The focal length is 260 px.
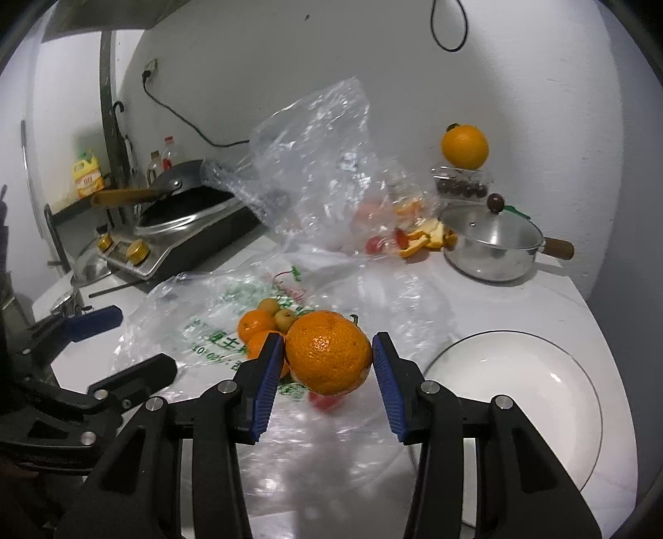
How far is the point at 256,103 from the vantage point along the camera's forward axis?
58.1 cm

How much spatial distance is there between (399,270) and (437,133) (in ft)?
1.474

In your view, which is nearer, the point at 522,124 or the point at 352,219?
the point at 352,219

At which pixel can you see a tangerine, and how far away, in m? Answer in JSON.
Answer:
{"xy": [328, 358], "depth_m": 0.103}

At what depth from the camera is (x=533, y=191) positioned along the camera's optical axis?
456 millimetres

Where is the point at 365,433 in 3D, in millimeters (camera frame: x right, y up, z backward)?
(28, -121, -161)

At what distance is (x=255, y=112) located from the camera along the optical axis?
59.6cm

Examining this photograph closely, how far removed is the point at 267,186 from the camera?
0.364 metres

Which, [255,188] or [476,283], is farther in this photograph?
[255,188]

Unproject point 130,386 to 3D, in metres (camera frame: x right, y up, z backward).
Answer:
(-0.091, -0.053, -0.082)

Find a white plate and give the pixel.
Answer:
(539, 394)

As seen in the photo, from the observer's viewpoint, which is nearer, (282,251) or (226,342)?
(226,342)

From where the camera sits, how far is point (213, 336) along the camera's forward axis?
0.891 ft

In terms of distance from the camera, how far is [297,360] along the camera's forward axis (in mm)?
107

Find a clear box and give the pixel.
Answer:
(461, 185)

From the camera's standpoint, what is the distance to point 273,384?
9.4 cm

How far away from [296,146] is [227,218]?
18.4 centimetres

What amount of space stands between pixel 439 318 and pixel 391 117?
51.1 cm

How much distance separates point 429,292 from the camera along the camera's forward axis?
0.209 meters

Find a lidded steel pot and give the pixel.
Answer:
(493,245)

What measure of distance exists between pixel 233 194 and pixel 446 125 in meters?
0.491
